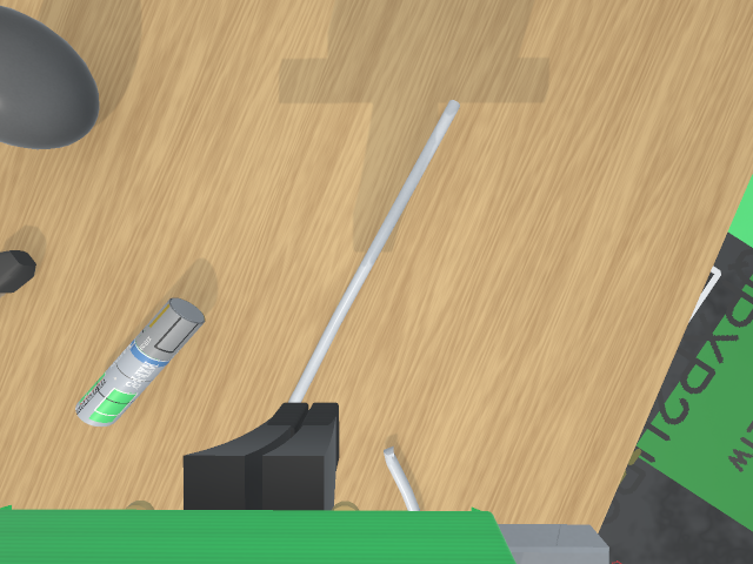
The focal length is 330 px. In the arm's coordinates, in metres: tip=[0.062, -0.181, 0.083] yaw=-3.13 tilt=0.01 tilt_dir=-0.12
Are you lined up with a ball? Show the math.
Ball: at (42, 86)
Spot straight below the gripper: (335, 379)
Offset right in the image ≈ -0.107 m
Offset up in the image ≈ 0.124 m
Image right, in the arm's axes = (cos(yaw), sin(yaw)) = (cos(-3.13), sin(-3.13)) = (-1.000, -0.012)
Image up, in the arm's axes = (-sin(yaw), cos(yaw)) = (0.012, -1.000)
Move = offset right × image right + offset up × image up = -0.107 × (-1.000, -0.012) + 0.124 × (0.012, -1.000) = (0.108, -0.123) m
New position = tip + move = (0.062, -0.181) + (0.108, -0.123) = (0.170, -0.304) m
Length of the move = √(0.108² + (-0.123)²) = 0.164 m
Lined up (within 0.02 m)? 0.164 ≥ 0.02, so no
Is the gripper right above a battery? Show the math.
Battery: at (140, 363)
Spot straight below the gripper: (335, 379)
Offset right in the image ≈ -0.085 m
Offset up in the image ≈ 0.012 m
Image right, in the arm's axes = (cos(yaw), sin(yaw)) = (cos(-3.13), sin(-3.13)) = (-1.000, -0.012)
Image up, in the arm's axes = (-sin(yaw), cos(yaw)) = (0.012, -1.000)
Move = offset right × image right + offset up × image up = -0.085 × (-1.000, -0.012) + 0.012 × (0.012, -1.000) = (0.085, -0.011) m
New position = tip + move = (0.062, -0.181) + (0.085, -0.011) = (0.147, -0.192) m
Length of the move = √(0.085² + (-0.011)²) = 0.086 m
Lined up (within 0.02 m)? 0.086 ≥ 0.02, so no
